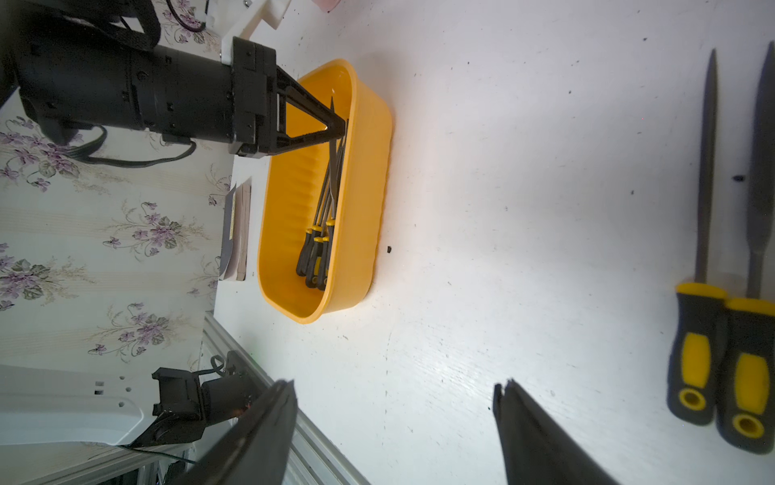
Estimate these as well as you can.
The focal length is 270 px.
**Relative to the gripper, how far over to the left or right is the dark handle at (698,344)? Report lengths in m.**
0.143 meters to the right

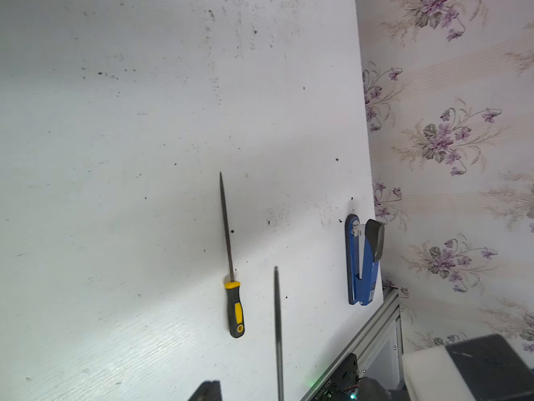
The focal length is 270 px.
**Relative to the gripper, how far over to the left or right is the blade at (220,172)? Report lengths in m.**
0.078 meters to the left

